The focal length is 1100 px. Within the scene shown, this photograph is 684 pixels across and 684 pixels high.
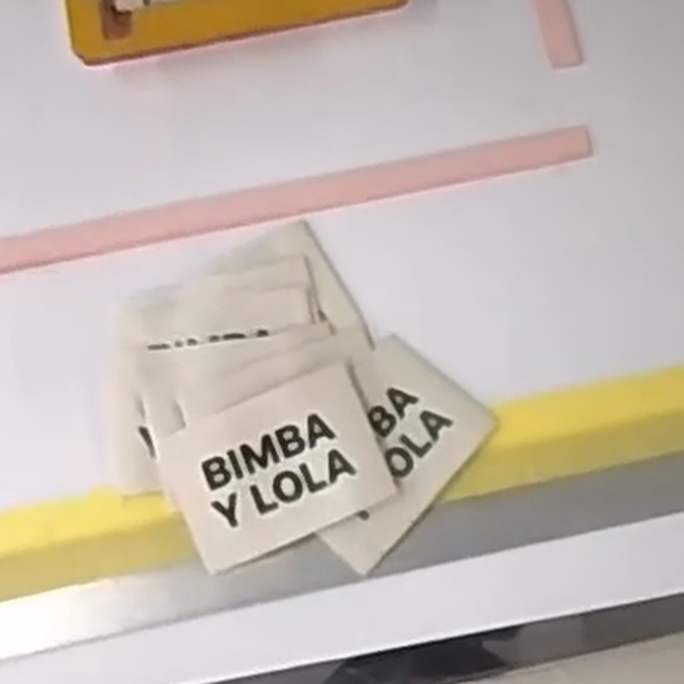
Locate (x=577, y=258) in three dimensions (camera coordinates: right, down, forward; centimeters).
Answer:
(7.2, -2.5, 33.1)

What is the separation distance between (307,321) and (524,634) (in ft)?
0.351

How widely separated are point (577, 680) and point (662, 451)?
7.1cm

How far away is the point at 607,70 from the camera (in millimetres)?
343

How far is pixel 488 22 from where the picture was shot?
349 mm

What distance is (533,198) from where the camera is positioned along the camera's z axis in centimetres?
33.2

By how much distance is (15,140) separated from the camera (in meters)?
0.344

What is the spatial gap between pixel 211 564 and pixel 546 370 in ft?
0.367

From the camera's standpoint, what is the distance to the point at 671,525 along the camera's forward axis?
30.9cm

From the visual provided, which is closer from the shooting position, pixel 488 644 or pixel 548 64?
pixel 488 644

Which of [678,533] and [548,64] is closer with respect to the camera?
[678,533]

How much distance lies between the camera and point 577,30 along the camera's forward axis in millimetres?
347

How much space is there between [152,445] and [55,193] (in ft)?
0.286

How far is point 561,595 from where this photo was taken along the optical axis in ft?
1.011

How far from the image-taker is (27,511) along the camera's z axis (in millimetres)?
322

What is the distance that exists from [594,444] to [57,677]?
167mm

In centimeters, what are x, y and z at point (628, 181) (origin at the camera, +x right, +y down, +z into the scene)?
(8.9, -5.0, 33.4)

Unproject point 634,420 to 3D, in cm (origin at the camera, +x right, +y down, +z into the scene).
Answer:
(8.4, 2.2, 31.6)

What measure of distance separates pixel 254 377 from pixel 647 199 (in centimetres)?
13.2

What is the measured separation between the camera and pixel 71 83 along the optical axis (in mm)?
347
